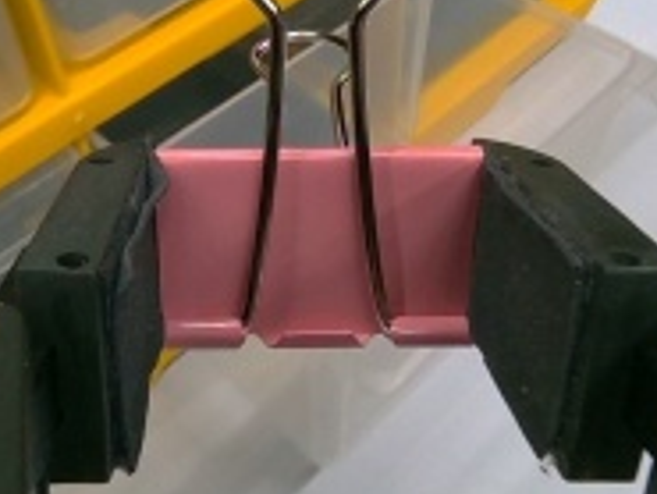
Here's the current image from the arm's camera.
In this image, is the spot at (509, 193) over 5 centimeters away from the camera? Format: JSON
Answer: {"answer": true}
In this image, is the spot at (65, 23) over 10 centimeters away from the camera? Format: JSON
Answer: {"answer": true}
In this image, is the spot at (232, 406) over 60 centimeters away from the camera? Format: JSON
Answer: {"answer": false}
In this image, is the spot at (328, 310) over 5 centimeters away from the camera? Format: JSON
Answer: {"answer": true}
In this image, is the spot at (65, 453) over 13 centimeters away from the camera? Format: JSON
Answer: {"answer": false}
